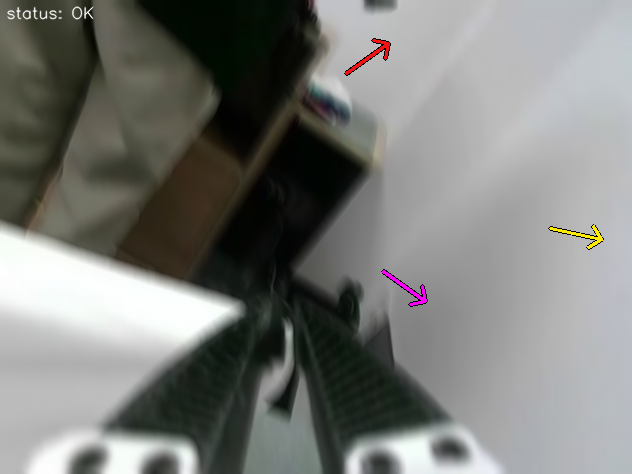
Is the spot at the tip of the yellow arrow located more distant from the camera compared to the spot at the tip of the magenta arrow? No
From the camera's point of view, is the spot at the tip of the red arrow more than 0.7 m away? Yes
